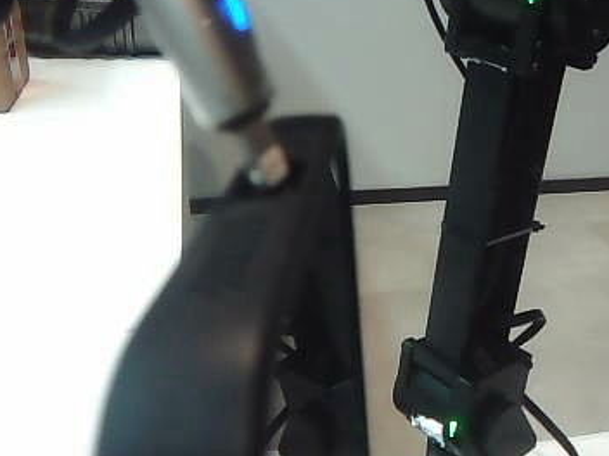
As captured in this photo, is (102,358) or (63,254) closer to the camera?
(102,358)

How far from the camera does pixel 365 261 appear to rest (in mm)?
2307

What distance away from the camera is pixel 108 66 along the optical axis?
144.2 centimetres

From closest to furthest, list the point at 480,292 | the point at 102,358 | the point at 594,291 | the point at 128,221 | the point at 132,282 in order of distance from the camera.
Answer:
the point at 480,292
the point at 102,358
the point at 132,282
the point at 128,221
the point at 594,291

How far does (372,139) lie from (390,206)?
254mm

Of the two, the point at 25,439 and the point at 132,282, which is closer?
the point at 25,439

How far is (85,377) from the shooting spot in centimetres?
69.6

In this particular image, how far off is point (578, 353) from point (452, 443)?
1.512 metres

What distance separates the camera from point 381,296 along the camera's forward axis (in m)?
2.148

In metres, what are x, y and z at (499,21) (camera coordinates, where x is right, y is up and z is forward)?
(0.091, 0.097, 0.360)

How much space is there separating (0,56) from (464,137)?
3.176ft

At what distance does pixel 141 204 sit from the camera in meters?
0.975

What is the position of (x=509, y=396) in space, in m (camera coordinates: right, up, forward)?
(0.125, -0.103, 0.470)

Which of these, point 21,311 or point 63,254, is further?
point 63,254

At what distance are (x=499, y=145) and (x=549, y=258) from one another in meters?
1.973

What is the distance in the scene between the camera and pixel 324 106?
95.85 inches

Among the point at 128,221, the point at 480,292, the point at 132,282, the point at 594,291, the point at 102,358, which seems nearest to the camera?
the point at 480,292

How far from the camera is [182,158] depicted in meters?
1.100

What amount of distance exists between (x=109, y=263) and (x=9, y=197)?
0.210 m

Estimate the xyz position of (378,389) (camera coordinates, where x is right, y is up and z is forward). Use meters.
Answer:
(0.170, -0.375, 1.810)

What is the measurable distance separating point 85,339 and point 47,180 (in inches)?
13.80

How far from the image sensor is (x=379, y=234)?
2456 mm

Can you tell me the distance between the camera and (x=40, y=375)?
698 millimetres
